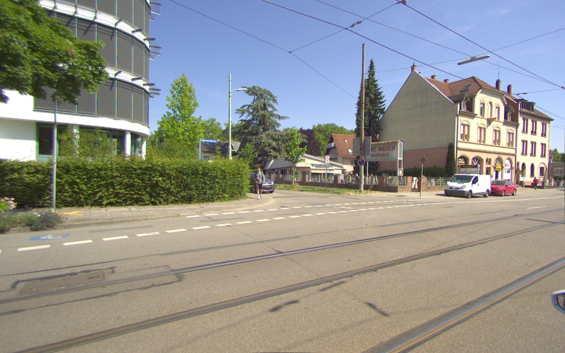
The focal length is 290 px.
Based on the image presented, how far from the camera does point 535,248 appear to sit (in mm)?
6065

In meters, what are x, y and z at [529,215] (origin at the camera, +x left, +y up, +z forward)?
(-9.62, -1.37, 11.37)

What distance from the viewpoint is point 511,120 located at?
4346cm

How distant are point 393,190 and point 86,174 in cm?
2189

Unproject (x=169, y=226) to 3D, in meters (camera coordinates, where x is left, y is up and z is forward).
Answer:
(3.08, -1.23, 7.78)

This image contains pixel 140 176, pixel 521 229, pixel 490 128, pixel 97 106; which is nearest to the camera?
pixel 521 229

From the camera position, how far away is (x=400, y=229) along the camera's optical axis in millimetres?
7985

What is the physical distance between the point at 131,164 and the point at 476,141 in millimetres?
42491

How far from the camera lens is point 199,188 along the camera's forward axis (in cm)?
1350

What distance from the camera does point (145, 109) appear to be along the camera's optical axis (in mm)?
21729

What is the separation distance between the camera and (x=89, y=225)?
8018 mm

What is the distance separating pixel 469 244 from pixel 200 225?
21.2ft

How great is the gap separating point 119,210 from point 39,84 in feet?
14.1

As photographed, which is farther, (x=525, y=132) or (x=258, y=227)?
(x=525, y=132)

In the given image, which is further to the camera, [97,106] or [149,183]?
[97,106]

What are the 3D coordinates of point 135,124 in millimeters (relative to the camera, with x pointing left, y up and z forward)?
(10342, 3619, 20148)

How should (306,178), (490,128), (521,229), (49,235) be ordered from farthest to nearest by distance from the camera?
(490,128) > (306,178) > (521,229) > (49,235)

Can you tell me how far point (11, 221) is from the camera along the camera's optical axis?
7297 millimetres

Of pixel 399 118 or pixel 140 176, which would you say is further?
pixel 399 118

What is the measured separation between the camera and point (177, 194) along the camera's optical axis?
1293cm

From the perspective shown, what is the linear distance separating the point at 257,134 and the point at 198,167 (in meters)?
61.2

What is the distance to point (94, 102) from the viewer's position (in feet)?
58.9

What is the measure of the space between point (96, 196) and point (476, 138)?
145 feet
